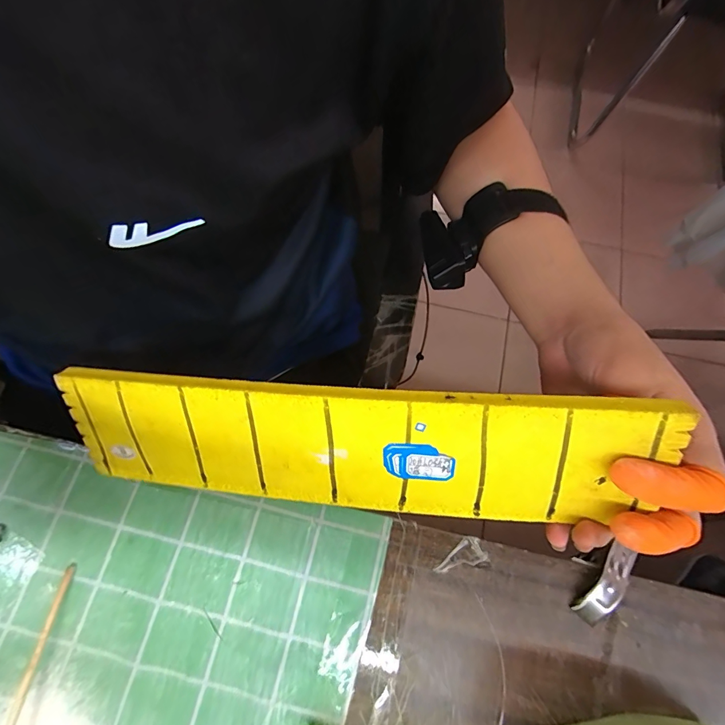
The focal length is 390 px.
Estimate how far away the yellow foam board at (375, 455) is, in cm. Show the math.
Edges: (78, 427), (679, 463)
Real span ≈ 34.7 cm
Span in the image = √((679 − 78)² + (463 − 427)²) = 602 px
Depth = focal length × real span ÷ span in the image = 390 × 34.7 ÷ 602 = 22.5 cm
